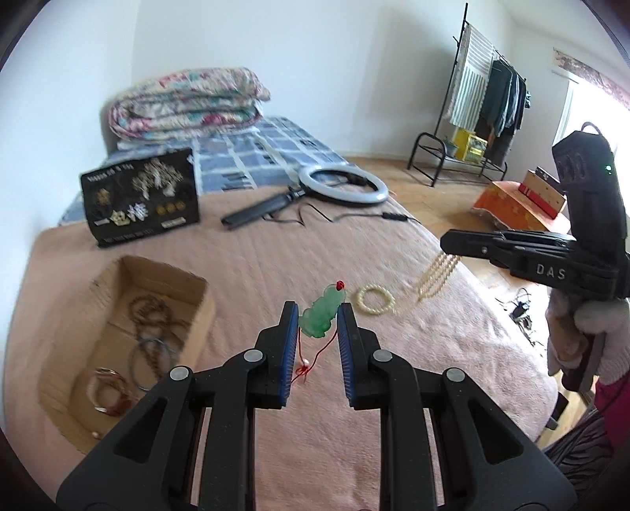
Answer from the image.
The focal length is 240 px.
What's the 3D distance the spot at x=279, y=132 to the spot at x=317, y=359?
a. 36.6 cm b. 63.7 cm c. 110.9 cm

c.

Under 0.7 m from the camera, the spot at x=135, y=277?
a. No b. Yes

b.

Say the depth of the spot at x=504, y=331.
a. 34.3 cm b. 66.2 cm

a.

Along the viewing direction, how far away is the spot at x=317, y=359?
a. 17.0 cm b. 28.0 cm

b.

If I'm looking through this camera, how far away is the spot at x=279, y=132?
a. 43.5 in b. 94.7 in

a.

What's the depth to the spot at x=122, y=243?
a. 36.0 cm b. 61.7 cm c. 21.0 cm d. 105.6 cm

a.

